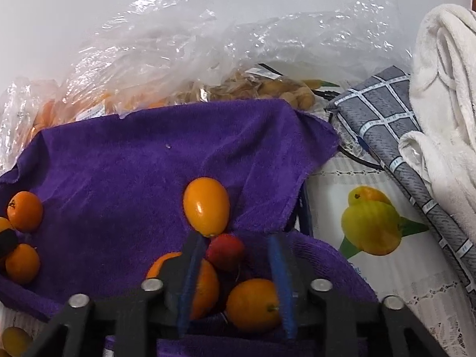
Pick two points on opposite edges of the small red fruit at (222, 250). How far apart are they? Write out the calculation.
Actual span ≈ 2.1 cm
Opposite edges: (209, 244), (241, 260)
Span in the image = √((241 - 209)² + (260 - 244)²) = 36 px
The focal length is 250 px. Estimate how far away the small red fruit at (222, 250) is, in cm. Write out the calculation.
Distance from the camera = focal length · actual span / span in the image = 250 · 2.1 / 36 = 14.6 cm
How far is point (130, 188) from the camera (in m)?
0.21
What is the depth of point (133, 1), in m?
0.25
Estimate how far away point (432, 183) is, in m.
0.13
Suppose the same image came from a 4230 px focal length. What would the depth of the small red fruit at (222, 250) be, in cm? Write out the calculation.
Distance from the camera = focal length · actual span / span in the image = 4230 · 2.1 / 36 = 246.8 cm
